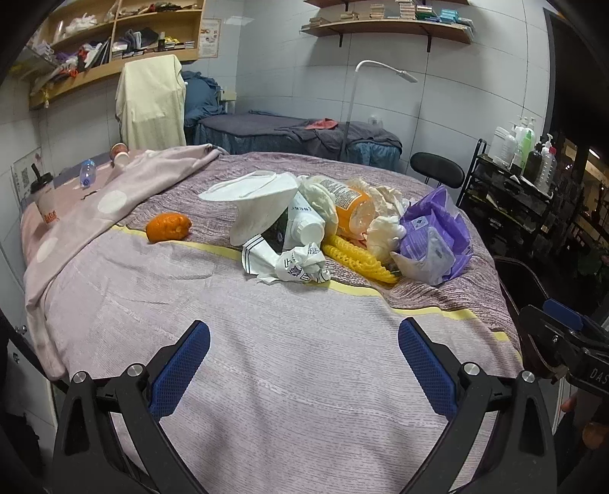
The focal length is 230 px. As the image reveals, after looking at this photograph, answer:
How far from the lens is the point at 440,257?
9.09 inches

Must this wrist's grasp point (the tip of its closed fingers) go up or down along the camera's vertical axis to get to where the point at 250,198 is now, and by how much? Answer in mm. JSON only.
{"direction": "up", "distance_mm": 92}

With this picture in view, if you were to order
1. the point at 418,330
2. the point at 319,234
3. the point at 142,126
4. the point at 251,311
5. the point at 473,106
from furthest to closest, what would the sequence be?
the point at 142,126, the point at 473,106, the point at 319,234, the point at 251,311, the point at 418,330

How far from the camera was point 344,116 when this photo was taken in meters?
1.466

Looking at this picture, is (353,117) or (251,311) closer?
(251,311)

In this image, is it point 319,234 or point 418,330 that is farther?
point 319,234

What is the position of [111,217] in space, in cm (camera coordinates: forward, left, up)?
(33.4, 37.8, 7.3)

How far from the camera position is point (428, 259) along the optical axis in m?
0.228

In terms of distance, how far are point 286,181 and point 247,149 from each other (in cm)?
113.6

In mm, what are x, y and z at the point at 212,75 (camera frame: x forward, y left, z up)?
(1977, 1099, 2104)

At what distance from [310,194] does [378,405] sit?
0.828ft

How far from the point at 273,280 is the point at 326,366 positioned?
101 mm

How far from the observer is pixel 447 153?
105.1 cm

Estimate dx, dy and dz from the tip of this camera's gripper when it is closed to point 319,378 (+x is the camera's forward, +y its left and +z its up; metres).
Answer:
(0.015, -0.009, -0.051)

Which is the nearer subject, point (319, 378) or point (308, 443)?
point (308, 443)

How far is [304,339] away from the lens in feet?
0.565

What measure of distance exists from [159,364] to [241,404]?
8.5 centimetres

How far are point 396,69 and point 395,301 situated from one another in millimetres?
1136

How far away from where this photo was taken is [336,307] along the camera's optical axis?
0.204 m

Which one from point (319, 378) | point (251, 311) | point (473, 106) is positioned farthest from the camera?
point (473, 106)

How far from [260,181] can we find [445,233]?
0.785ft

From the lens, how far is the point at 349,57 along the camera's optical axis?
1.187 meters

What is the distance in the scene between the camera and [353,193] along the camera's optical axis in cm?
28.9

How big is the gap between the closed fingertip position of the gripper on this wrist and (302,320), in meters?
0.061

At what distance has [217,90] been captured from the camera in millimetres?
2038

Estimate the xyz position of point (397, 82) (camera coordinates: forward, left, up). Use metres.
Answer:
(1.063, -0.565, 1.059)

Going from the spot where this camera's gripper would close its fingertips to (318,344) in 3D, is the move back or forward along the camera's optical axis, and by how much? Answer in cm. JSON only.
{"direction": "forward", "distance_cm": 3.8}
